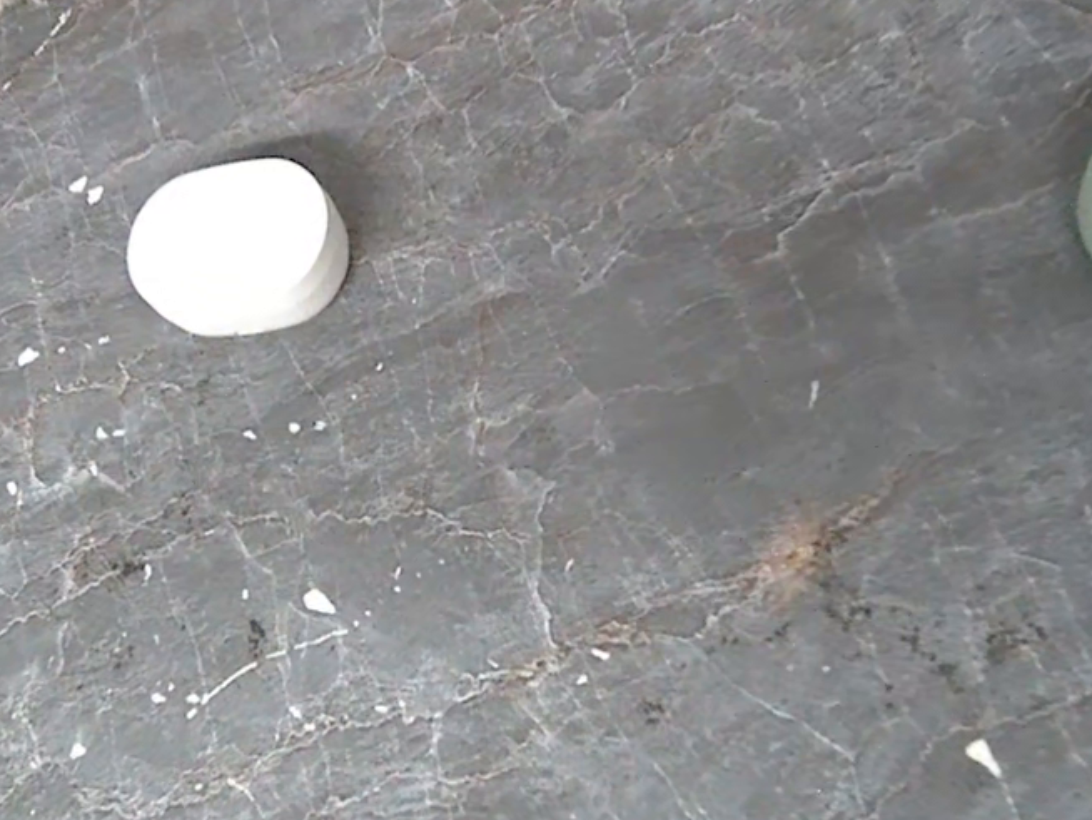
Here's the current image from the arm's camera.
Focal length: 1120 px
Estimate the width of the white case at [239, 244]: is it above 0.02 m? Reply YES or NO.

YES

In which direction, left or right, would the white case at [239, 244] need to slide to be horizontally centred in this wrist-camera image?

right

